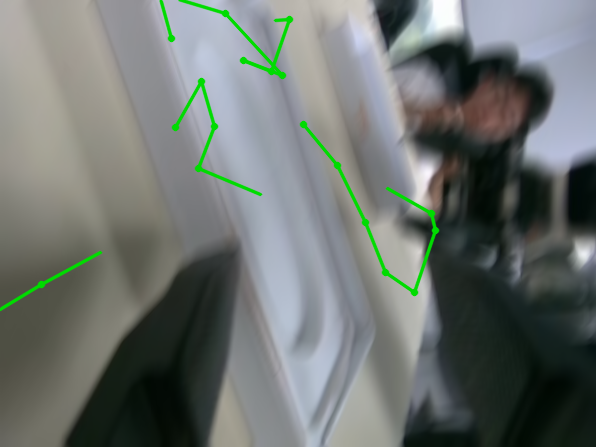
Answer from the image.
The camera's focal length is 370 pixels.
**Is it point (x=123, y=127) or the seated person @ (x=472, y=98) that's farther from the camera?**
seated person @ (x=472, y=98)

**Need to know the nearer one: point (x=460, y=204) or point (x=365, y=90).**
point (x=460, y=204)

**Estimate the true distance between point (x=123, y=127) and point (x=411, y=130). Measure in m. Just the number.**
0.158

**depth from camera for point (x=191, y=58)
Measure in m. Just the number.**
0.141

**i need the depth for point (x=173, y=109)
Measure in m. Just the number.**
0.111

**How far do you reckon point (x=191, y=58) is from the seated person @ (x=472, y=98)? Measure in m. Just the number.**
1.106

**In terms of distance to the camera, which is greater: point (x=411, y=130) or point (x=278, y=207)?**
point (x=411, y=130)

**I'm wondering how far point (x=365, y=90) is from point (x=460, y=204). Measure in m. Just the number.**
0.154

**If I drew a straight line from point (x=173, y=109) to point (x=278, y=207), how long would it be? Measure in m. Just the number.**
0.077

